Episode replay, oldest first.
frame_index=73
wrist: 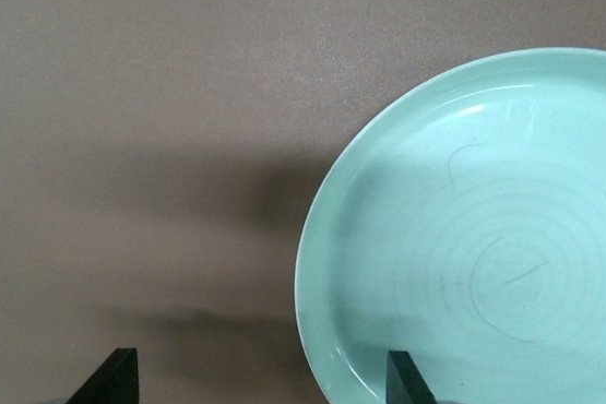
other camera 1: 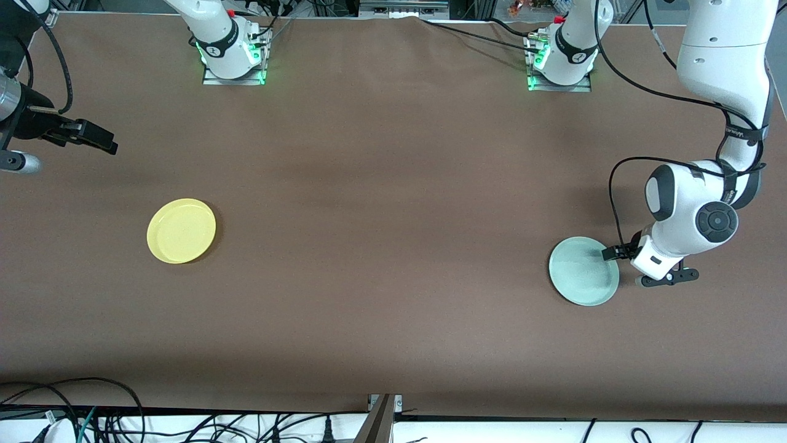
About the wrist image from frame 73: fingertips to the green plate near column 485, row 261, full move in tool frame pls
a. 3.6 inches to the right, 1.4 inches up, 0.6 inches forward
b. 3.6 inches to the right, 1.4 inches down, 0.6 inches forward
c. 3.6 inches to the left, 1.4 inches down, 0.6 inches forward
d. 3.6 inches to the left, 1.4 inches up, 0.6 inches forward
a
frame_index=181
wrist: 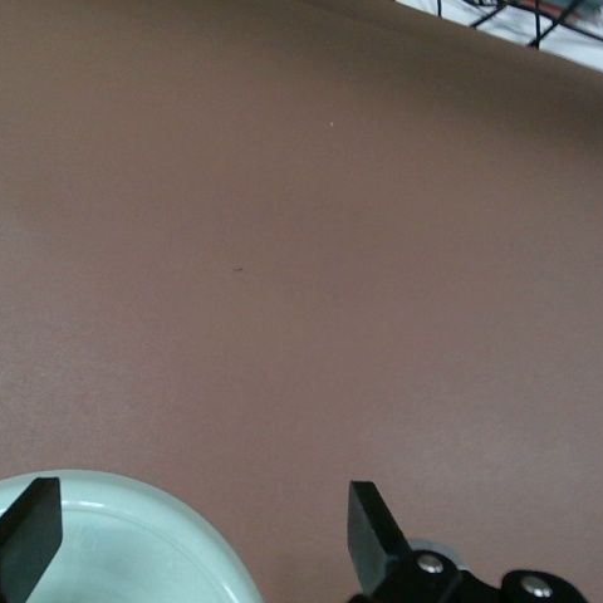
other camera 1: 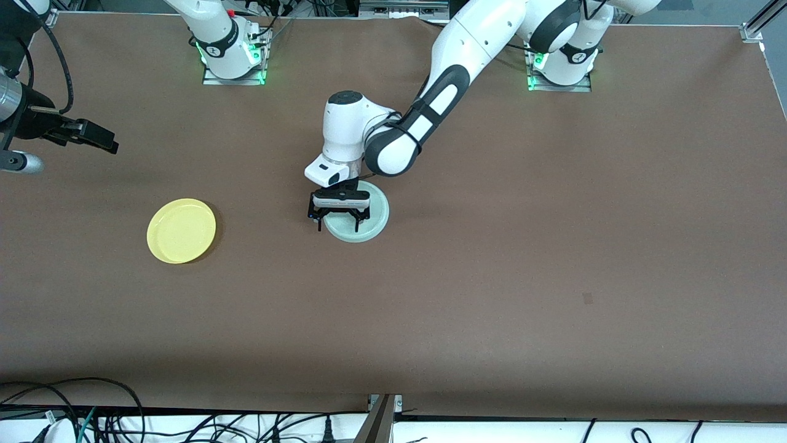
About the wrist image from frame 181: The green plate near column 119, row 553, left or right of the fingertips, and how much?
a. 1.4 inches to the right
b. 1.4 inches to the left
b
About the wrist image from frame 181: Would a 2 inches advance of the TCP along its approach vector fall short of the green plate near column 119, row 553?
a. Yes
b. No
b
